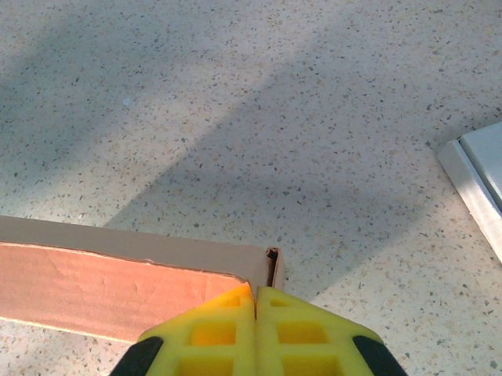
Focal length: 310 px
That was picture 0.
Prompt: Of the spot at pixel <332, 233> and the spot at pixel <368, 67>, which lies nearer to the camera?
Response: the spot at pixel <332, 233>

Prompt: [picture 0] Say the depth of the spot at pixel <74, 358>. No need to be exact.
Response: 21 cm

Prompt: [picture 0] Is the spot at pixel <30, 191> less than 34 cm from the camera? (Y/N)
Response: Y

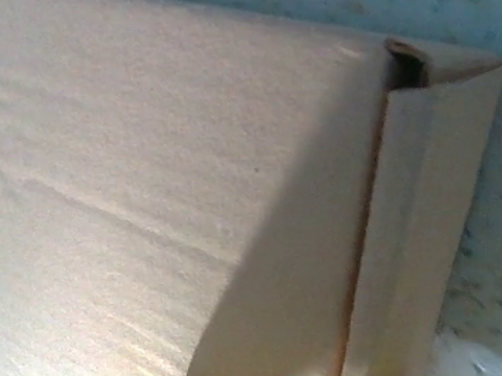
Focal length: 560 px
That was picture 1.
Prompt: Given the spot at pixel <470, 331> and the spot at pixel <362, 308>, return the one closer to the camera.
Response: the spot at pixel <362, 308>

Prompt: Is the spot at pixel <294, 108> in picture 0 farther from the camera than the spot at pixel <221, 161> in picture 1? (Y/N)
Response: Y

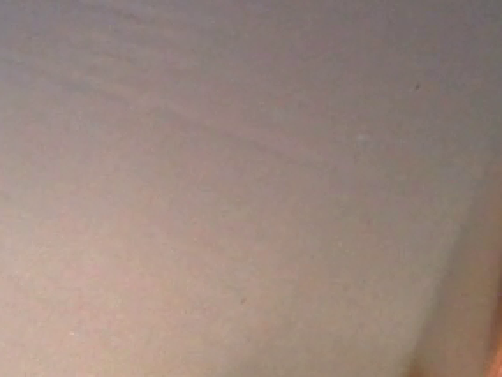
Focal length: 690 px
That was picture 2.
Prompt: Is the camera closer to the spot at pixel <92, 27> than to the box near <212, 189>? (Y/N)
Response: N

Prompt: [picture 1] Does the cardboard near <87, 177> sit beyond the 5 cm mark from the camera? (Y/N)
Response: Y

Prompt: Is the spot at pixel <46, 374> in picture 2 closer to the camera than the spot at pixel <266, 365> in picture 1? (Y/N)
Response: N

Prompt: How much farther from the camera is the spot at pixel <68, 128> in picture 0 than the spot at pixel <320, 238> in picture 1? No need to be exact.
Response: 20 cm

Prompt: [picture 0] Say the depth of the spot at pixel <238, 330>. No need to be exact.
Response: 7 cm

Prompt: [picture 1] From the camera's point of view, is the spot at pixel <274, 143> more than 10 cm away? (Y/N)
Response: N

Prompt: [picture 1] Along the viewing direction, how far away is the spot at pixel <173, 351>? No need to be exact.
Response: 9 cm

